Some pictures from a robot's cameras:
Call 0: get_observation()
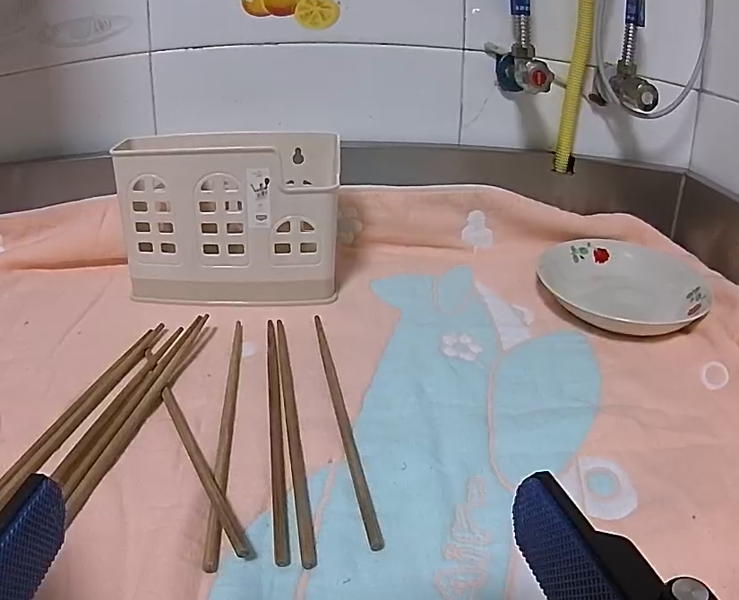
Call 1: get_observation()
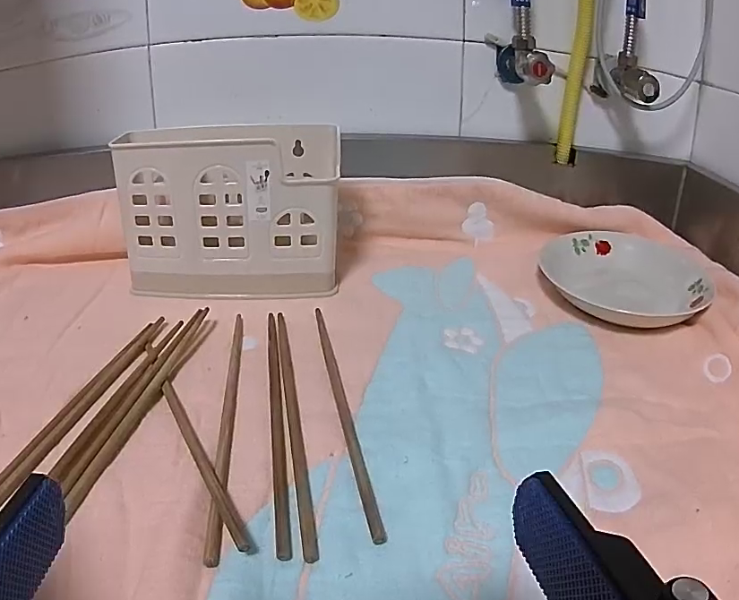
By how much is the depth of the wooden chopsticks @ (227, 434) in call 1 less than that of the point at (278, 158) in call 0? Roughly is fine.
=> 11 cm
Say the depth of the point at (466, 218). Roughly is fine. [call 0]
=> 59 cm
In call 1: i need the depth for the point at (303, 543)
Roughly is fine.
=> 25 cm
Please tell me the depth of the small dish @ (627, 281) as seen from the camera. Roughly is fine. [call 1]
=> 53 cm
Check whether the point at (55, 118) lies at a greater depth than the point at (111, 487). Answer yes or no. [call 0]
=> yes
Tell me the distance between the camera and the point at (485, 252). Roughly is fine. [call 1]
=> 58 cm
